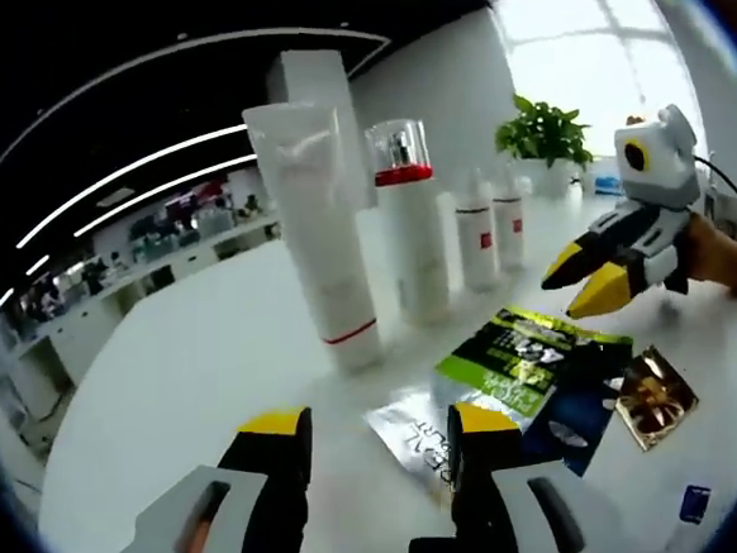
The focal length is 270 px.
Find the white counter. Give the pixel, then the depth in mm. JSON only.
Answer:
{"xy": [184, 384], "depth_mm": 204}

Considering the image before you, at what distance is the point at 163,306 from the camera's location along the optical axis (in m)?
0.482

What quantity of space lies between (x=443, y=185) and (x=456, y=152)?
427 mm

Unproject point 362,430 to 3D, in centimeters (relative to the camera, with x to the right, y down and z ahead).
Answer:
(-0.4, 8.8, 13.5)

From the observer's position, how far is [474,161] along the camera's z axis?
241.5cm

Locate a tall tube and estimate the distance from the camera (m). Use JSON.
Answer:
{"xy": [319, 238], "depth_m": 0.154}

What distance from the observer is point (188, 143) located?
315.7 centimetres

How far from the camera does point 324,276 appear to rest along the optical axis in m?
0.160

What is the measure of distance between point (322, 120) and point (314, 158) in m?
0.028

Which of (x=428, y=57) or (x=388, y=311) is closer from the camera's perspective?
(x=388, y=311)

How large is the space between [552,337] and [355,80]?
425.4 centimetres

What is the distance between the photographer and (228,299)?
415 millimetres

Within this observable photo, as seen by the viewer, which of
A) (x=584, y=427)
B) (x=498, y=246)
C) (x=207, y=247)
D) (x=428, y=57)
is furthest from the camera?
(x=428, y=57)

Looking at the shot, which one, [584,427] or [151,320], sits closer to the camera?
[584,427]

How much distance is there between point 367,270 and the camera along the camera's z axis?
1.275 feet

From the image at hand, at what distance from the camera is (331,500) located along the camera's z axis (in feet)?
0.312

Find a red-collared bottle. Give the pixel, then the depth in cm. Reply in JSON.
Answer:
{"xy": [410, 225], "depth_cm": 19.6}

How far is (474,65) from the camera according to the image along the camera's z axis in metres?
1.891

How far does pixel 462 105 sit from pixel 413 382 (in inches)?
114.31

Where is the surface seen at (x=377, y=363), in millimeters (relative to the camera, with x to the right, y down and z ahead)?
(7, 65, 192)
